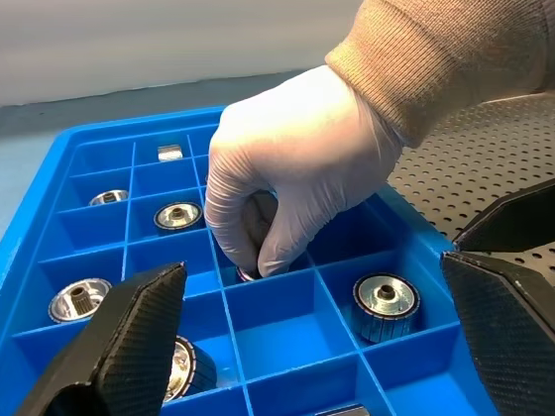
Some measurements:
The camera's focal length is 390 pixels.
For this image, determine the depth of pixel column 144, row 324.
about 7.6 centimeters

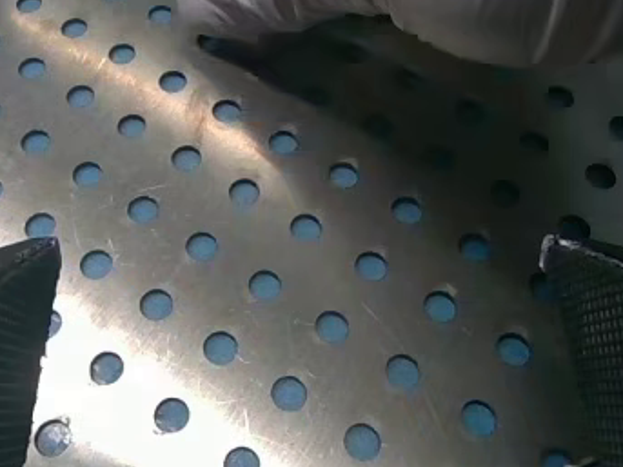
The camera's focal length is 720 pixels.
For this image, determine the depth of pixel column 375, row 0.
about 12.1 centimeters

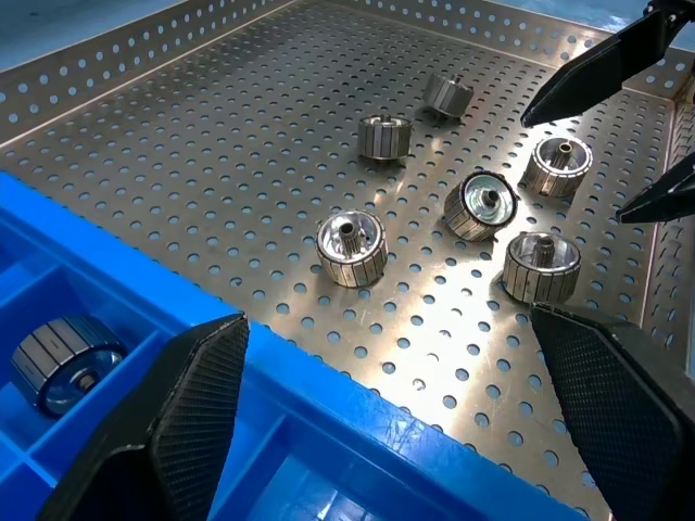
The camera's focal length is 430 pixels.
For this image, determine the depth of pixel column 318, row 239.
about 24.4 centimeters

